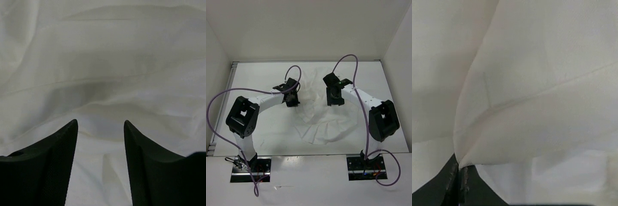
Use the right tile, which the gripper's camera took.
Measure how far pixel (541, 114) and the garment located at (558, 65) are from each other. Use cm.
3.3cm.
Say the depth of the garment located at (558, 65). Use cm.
17.8cm.
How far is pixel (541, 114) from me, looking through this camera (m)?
0.178m.
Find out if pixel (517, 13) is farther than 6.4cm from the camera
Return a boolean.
True
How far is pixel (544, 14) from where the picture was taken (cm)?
16.4cm.
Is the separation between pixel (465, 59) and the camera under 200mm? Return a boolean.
True
